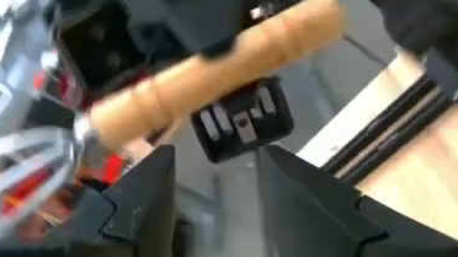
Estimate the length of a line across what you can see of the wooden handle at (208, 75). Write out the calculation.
Physical span: about 9.2 cm
Edges: (97, 130), (343, 10)
Apparent span = sqrt((343 - 97)^2 + (130 - 10)^2) = 274 px
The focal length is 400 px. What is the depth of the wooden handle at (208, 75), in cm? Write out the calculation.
Depth = focal length * physical span / apparent span = 400 * 9.2 / 274 = 13.4 cm
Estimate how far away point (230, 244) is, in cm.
263.4
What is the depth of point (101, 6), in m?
0.22
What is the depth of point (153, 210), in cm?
7.3
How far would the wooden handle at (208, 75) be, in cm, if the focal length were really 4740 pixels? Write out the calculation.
Depth = focal length * physical span / apparent span = 4740 * 9.2 / 274 = 159.2 cm
